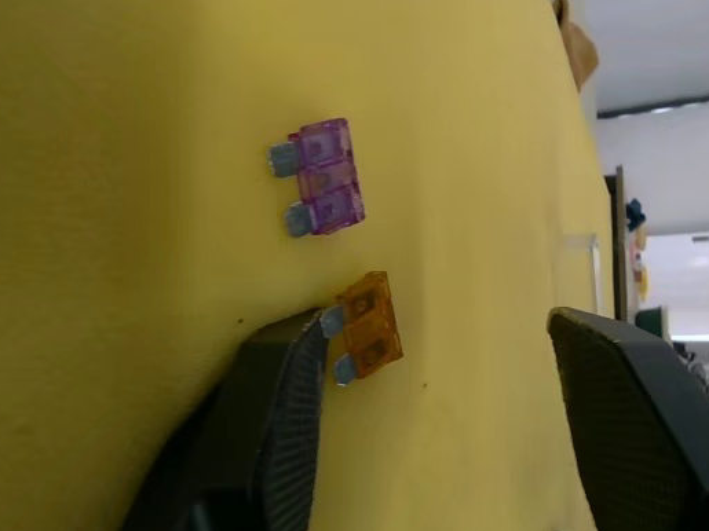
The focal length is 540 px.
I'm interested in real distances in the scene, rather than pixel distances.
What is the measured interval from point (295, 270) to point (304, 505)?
4.1 centimetres

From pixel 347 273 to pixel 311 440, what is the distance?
0.141 ft

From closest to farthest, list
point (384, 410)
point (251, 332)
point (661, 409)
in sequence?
1. point (661, 409)
2. point (251, 332)
3. point (384, 410)

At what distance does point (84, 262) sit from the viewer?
64 mm

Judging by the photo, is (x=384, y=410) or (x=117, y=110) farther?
(x=384, y=410)

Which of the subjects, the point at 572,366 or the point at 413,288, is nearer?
the point at 572,366

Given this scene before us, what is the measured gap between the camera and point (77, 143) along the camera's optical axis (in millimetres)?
64

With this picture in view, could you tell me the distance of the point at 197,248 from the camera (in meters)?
0.078

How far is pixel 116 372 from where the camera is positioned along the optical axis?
2.57 inches

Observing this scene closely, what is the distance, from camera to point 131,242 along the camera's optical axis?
6.9cm

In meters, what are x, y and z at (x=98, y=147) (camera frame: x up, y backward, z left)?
(0.014, -0.066, 0.030)

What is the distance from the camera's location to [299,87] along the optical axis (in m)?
0.103

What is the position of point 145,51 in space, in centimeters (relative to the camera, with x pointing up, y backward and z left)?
(2.8, -7.3, 2.7)

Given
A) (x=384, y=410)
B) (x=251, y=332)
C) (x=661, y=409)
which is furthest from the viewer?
(x=384, y=410)

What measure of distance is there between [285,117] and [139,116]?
0.104 ft

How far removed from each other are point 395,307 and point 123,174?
0.072 m

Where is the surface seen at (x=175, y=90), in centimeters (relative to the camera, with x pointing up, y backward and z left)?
(2.4, -7.8, 2.5)

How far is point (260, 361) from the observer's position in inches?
2.79

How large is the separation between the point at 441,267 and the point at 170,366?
0.097m

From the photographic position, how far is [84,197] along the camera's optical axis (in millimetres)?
64

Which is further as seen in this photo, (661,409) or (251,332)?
(251,332)

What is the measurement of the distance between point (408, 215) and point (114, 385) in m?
0.088

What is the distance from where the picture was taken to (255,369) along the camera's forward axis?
0.228ft
